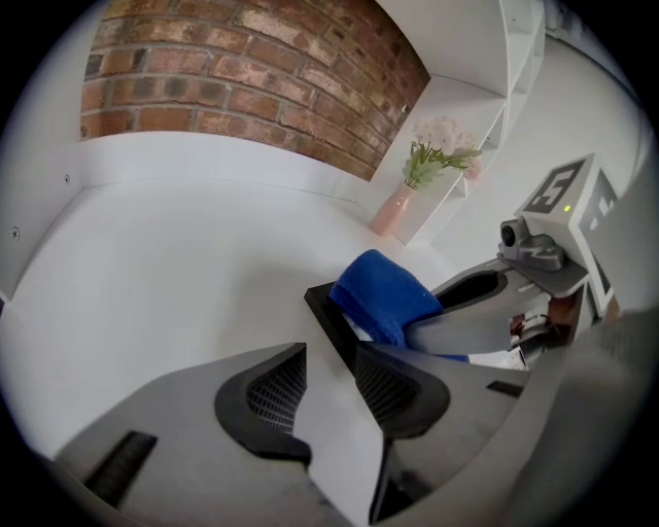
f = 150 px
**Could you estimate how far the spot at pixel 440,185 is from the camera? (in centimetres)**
31.7

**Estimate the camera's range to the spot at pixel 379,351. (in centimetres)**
8.7

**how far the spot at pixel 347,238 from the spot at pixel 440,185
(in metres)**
0.290

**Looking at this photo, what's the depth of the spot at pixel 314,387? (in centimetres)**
8.8

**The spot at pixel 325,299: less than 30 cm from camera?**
Yes

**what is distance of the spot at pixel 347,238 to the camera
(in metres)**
0.274

